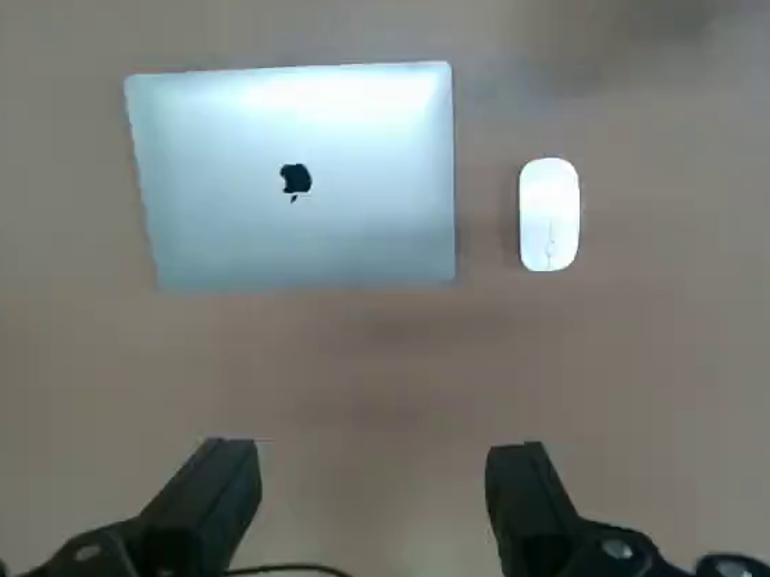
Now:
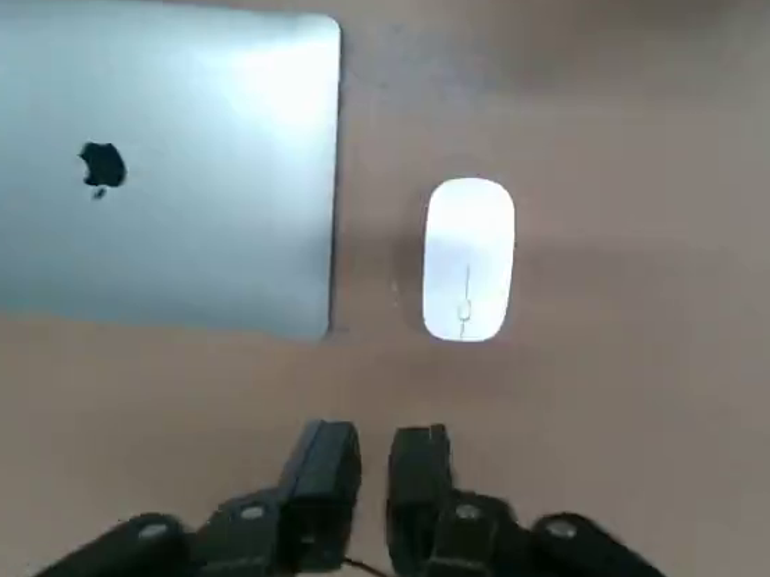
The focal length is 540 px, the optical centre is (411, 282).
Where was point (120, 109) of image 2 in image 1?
[305, 138]
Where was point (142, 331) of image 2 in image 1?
[325, 291]
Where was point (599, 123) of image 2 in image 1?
[629, 110]
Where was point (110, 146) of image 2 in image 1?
[300, 165]
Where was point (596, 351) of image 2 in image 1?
[641, 267]
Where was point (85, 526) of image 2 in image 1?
[290, 436]
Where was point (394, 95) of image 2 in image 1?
[488, 107]
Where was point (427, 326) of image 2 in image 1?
[523, 262]
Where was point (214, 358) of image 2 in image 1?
[376, 303]
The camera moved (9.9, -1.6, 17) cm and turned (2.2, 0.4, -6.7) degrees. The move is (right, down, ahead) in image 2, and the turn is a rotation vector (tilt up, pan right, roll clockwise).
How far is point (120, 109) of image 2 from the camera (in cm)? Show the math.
Same point in image 1: (305, 138)
Lens distortion: small
With the camera's turn undone = (305, 138) rotated by (-2.2, -0.4, 6.7) degrees = (318, 148)
Parallax in x = 318 − 120 = 198 px
Pixels from centre = 318 − 411 = -93 px
Depth = (focal length × move right − pixels from centre × move ahead) / parallax = (540 × 9.9 − (-93) × 17) / 198 = (5346 − (-1581)) / 198 = 6927 / 198 = 35.0 cm
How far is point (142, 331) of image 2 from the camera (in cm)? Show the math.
Same point in image 1: (325, 291)
Lens distortion: small
With the camera's turn undone = (325, 291) rotated by (-2.2, -0.4, 6.7) degrees = (319, 301)
Parallax in x = 319 − 142 = 177 px
Pixels from centre = 319 − 411 = -92 px
Depth = (focal length × move right − pixels from centre × move ahead) / parallax = (540 × 9.9 − (-92) × 17) / 177 = (5346 − (-1564)) / 177 = 6910 / 177 = 39.0 cm
